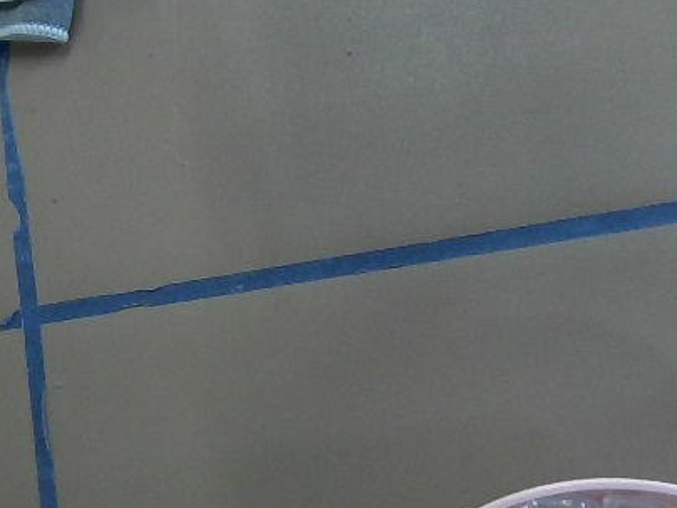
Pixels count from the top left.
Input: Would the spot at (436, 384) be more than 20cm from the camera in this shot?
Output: yes
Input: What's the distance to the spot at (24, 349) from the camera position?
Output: 40.8cm
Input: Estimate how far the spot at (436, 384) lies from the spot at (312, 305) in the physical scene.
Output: 7.1cm
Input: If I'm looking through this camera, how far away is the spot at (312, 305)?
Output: 38.0cm
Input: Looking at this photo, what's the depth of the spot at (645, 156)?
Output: 35.6cm
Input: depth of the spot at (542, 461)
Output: 35.1cm
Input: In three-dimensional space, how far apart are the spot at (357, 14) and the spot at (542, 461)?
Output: 23.4cm
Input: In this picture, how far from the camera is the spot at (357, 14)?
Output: 38.9cm
